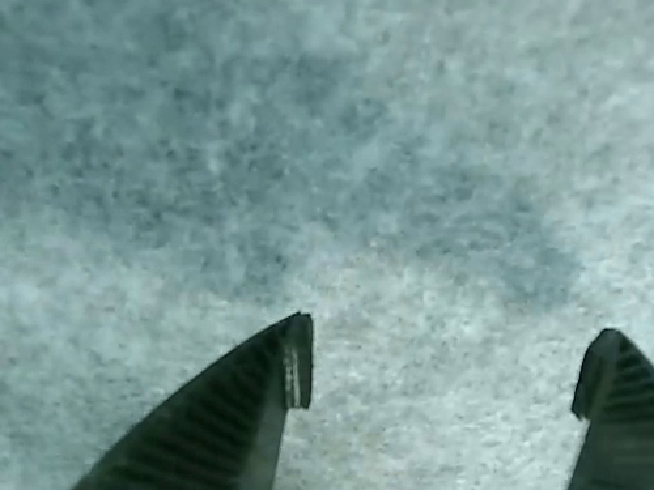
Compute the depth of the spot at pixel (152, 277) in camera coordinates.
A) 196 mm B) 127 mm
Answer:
B
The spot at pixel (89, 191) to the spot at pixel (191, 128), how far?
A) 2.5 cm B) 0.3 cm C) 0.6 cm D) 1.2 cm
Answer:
A
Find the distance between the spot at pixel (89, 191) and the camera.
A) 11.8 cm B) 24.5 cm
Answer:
A
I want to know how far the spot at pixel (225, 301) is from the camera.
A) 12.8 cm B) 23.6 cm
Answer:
A
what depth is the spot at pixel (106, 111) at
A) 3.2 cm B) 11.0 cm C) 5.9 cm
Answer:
B
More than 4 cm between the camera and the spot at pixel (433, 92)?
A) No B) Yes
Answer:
B
